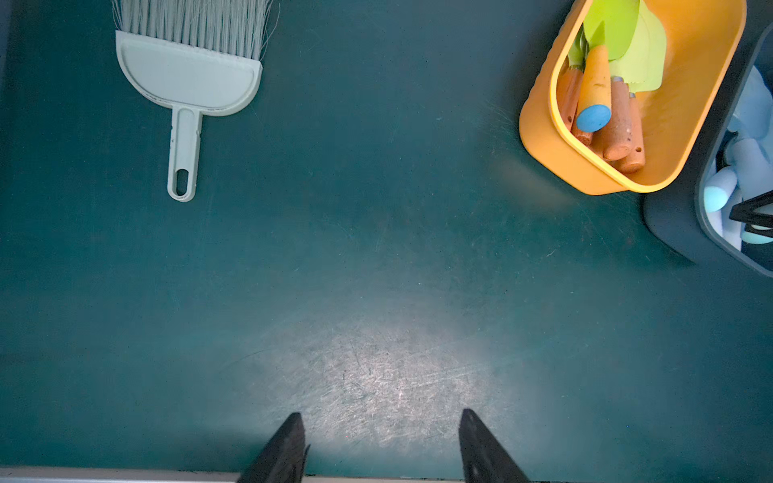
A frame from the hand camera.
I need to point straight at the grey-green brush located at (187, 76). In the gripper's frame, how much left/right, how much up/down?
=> left 177 mm and up 113 mm
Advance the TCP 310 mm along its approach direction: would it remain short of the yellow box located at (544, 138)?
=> no
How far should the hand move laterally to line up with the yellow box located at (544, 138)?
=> right 164 mm
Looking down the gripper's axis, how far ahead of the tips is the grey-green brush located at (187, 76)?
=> 226 mm
